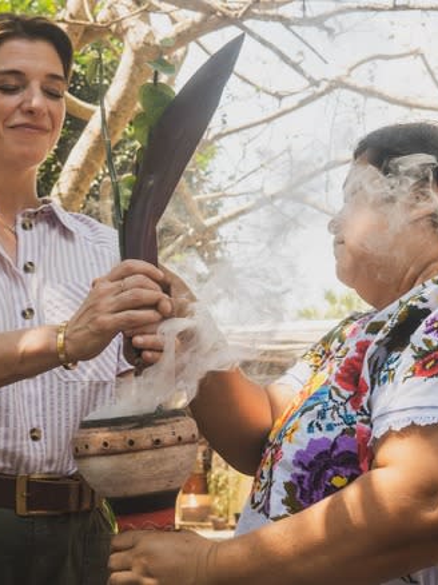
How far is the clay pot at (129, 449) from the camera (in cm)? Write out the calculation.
Endpoints: (74, 459), (201, 440)
Physical size ≈ 19.7 cm
Size in pixels = √((201 - 74)² + (459 - 440)²) = 128 px
Focal length ≈ 960 px
Depth = focal length · physical size / size in pixels = 960 · 19.7 / 128 = 147.8 cm
